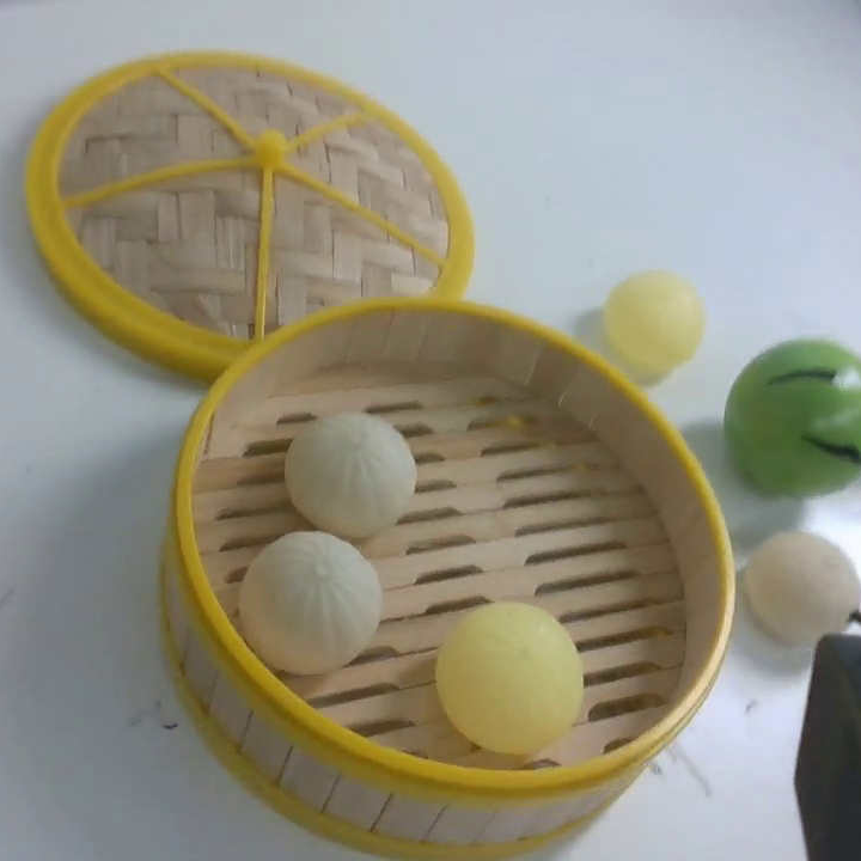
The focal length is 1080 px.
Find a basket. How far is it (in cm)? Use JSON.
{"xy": [560, 521], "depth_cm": 47.0}
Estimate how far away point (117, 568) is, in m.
0.428
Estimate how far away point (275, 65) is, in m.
0.606
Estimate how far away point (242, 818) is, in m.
0.383
